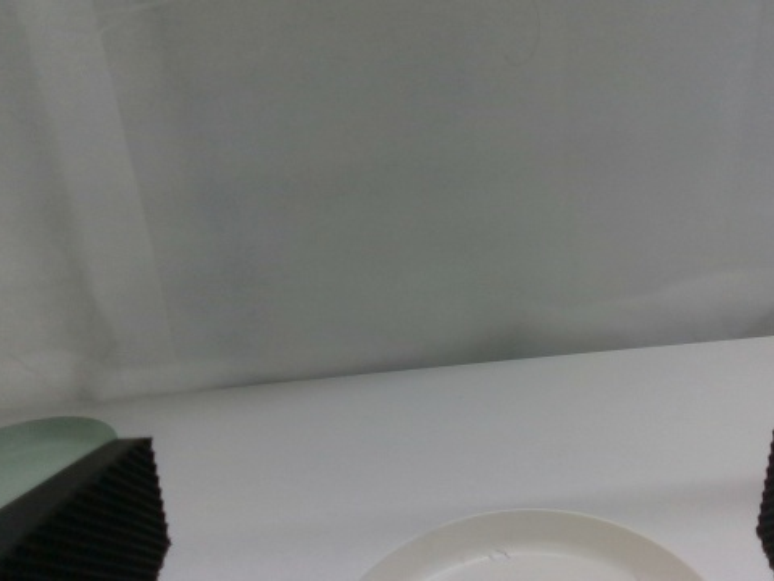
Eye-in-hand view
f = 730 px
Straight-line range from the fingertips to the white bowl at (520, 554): 29.3 cm.
